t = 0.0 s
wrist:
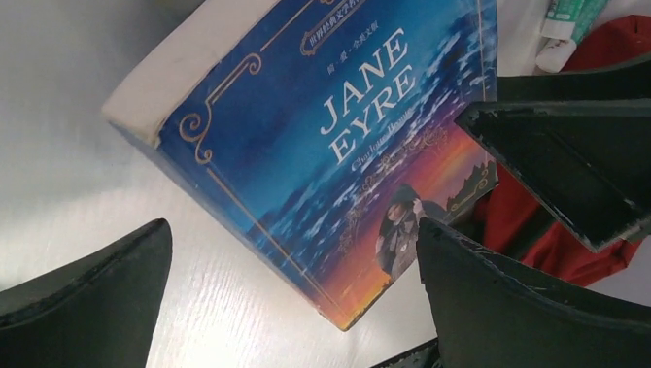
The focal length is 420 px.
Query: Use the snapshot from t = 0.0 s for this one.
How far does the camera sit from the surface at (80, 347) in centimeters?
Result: 8.4cm
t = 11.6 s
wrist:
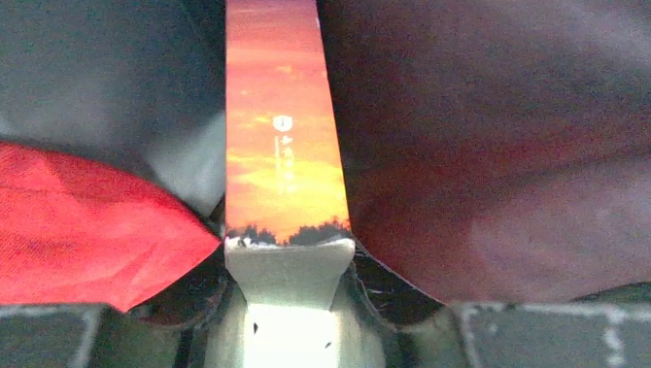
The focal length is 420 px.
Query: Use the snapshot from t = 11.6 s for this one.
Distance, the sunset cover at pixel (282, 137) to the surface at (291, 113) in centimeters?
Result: 0.8cm
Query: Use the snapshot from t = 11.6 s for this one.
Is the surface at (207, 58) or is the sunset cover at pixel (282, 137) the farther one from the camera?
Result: the surface at (207, 58)
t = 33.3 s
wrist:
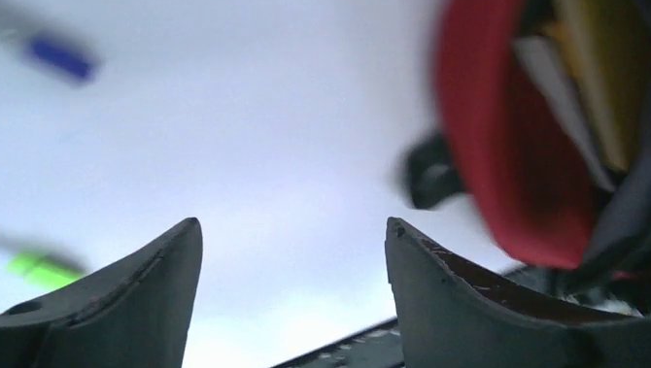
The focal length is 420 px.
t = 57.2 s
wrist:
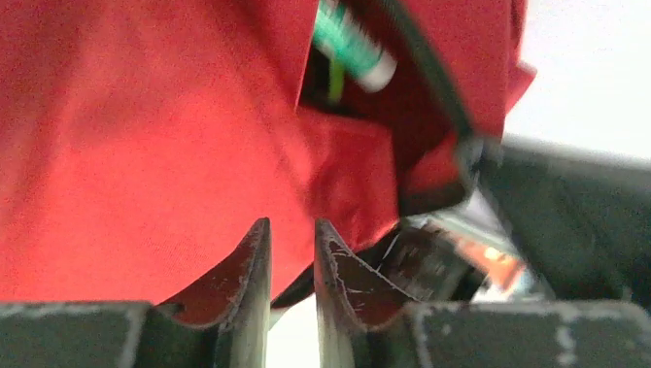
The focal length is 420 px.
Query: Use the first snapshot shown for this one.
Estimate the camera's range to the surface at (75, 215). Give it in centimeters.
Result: 14.4cm
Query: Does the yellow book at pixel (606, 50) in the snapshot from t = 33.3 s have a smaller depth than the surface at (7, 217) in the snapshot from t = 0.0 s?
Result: no
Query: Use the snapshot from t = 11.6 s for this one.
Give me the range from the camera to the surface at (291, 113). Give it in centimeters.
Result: 10.9cm
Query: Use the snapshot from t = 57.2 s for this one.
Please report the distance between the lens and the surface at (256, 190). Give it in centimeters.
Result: 20.9cm
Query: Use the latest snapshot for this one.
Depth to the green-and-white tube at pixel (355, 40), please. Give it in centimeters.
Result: 17.9cm
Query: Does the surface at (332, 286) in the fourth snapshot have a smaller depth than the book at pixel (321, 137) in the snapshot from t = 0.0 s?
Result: yes
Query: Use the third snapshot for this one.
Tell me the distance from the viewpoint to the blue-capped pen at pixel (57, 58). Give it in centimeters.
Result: 18.5cm
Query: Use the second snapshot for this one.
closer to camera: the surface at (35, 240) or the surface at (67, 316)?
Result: the surface at (67, 316)
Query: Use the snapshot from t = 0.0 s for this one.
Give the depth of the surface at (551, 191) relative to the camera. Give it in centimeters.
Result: 19.8cm
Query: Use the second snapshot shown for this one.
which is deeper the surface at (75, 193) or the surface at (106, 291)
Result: the surface at (106, 291)
